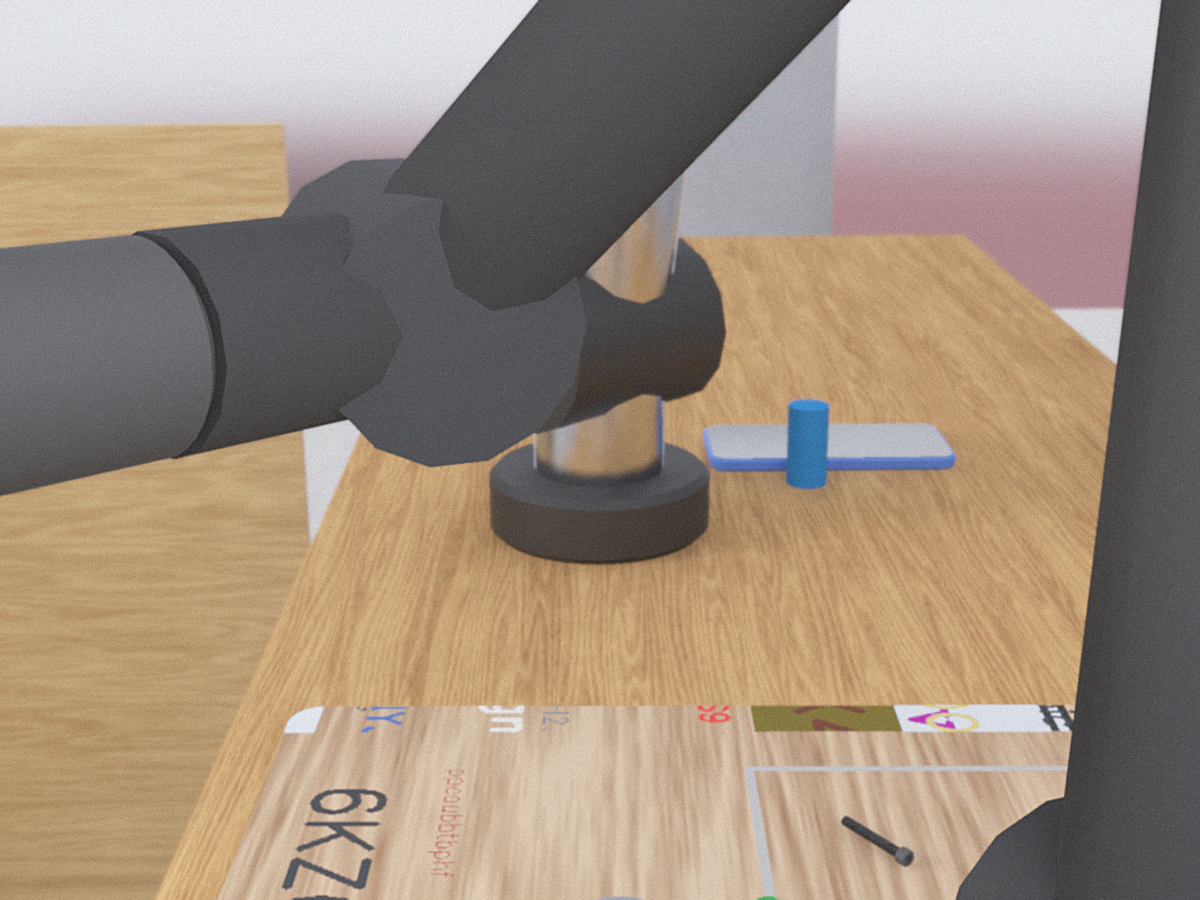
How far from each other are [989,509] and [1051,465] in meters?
0.095

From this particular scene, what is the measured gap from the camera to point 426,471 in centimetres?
99.1

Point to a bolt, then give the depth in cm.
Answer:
[884,844], 58.1 cm

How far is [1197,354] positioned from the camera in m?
0.269

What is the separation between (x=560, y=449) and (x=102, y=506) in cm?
80.2

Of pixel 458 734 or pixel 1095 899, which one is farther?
pixel 458 734

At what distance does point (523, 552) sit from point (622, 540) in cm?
5.7

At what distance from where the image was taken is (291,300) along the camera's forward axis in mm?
321

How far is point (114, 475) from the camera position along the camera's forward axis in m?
1.515

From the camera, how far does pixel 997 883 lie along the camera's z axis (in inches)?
13.08

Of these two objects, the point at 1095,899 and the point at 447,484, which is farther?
the point at 447,484

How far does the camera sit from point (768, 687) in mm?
711

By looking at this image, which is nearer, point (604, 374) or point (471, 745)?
point (471, 745)

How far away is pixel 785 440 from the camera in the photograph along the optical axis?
1.019 m

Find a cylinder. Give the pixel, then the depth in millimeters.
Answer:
(807,443), 948 millimeters

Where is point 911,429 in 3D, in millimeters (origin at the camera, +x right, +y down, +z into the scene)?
(197, -13, 1039)

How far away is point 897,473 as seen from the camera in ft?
3.226

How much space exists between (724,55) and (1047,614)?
0.537 metres

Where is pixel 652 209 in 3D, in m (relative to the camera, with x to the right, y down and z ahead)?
(0.026, -0.118, 0.806)
